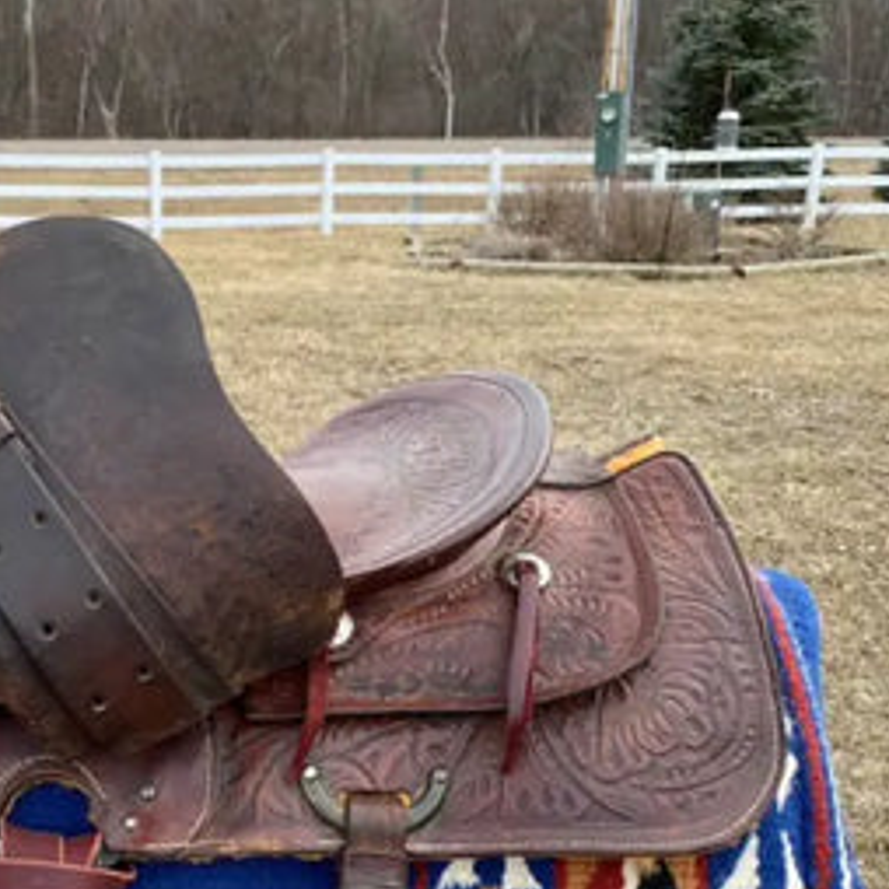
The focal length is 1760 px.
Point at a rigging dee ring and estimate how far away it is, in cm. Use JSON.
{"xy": [341, 799], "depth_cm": 112.9}
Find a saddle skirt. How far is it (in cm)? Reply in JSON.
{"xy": [348, 712], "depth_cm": 115.1}
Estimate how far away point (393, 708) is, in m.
1.155
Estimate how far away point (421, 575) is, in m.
1.194
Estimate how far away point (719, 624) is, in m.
1.225
